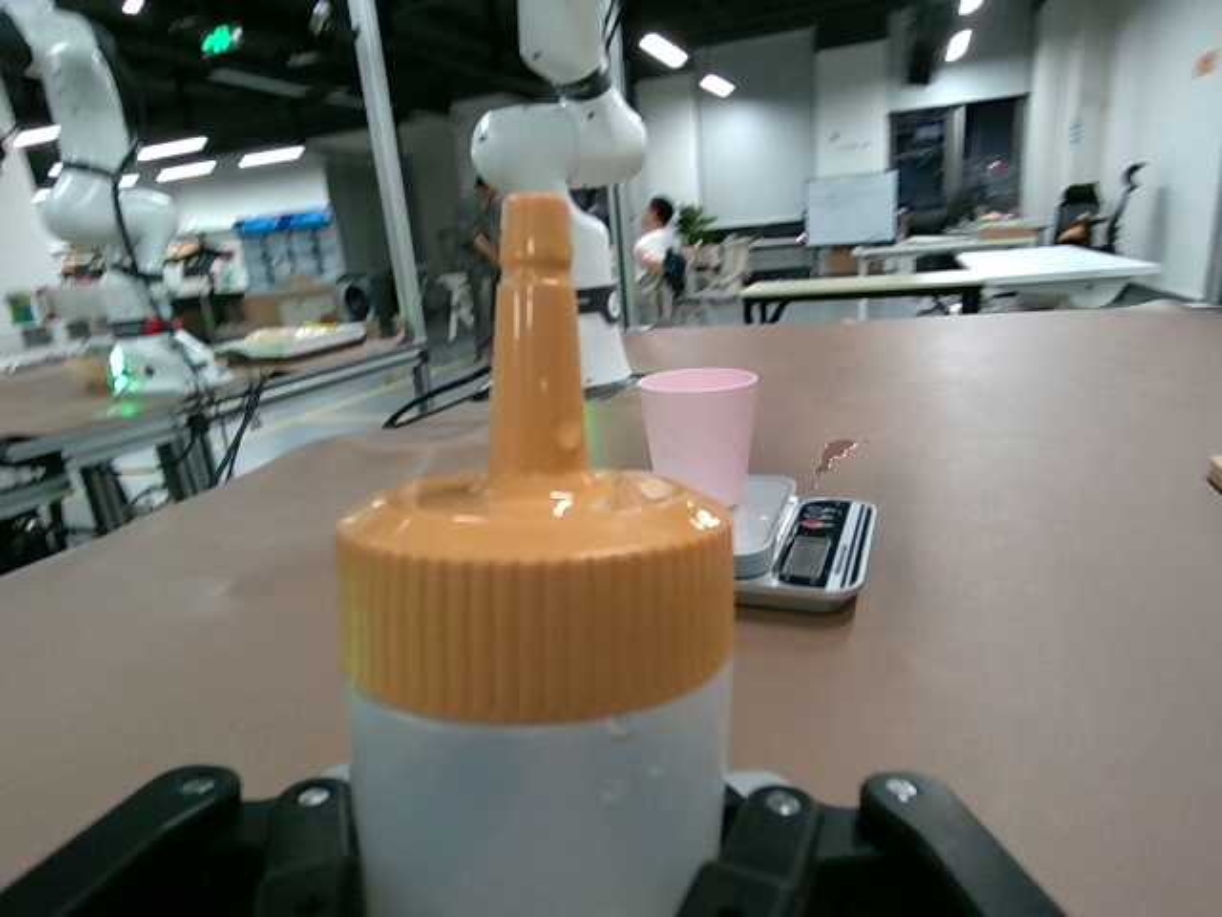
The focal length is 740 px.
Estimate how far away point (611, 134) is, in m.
1.058
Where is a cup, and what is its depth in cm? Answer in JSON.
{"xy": [697, 411], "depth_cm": 44.8}
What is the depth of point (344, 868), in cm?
9.0
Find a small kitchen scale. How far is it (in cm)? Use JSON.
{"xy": [799, 545], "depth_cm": 46.0}
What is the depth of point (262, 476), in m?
0.794
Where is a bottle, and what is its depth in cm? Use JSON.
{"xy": [537, 606], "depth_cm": 7.5}
